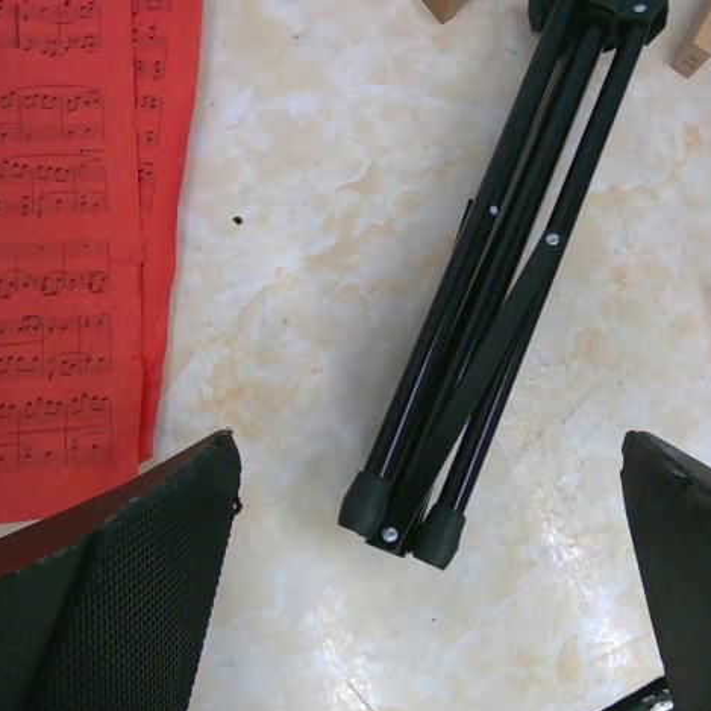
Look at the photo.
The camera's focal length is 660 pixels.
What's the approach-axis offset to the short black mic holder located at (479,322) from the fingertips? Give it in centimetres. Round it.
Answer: 13
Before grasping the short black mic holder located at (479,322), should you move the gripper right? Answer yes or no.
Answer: Yes
